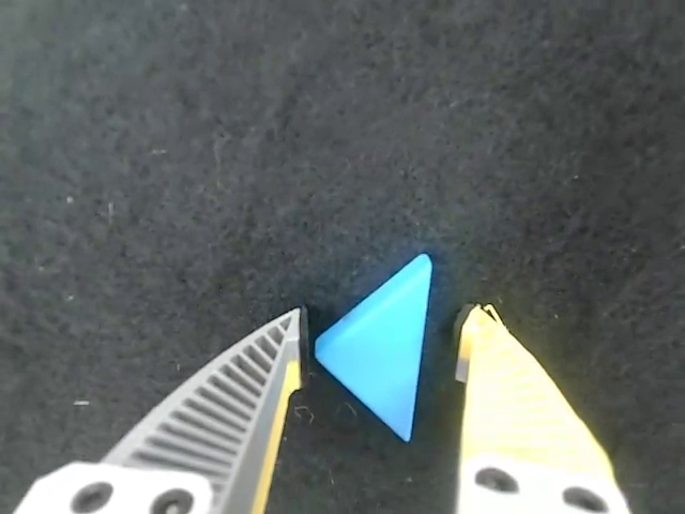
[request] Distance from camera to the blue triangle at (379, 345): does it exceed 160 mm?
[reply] No.
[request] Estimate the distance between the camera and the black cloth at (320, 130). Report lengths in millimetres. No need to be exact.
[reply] 103
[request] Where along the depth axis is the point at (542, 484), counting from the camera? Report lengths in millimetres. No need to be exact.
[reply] 71
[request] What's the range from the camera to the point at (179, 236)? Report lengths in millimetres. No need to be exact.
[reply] 111
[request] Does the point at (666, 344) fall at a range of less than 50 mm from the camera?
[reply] No.
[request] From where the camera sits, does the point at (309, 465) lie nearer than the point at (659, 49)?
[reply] No.
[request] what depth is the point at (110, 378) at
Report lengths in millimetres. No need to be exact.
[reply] 123
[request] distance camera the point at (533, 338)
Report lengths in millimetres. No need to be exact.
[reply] 121
